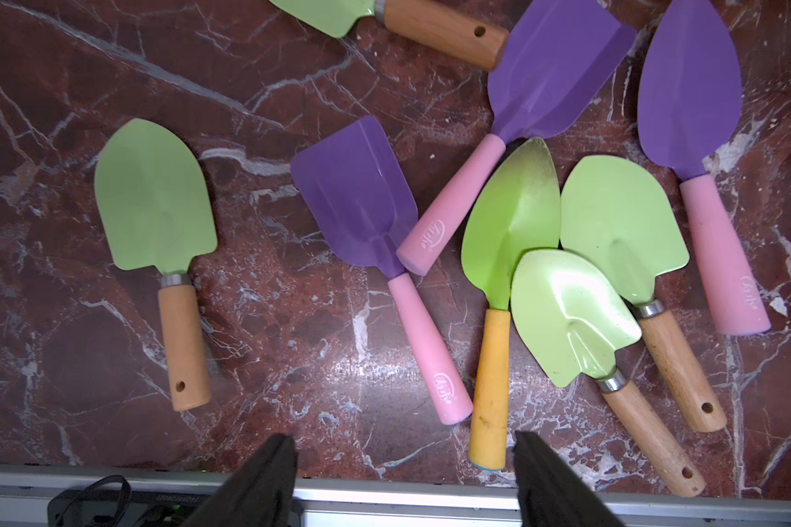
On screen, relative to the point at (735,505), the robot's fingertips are higher.
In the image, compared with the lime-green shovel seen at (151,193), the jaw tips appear lower.
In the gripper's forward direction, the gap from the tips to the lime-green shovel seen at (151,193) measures 6.3 in.
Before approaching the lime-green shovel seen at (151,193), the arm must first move 7.1 in left and 1.4 in up.
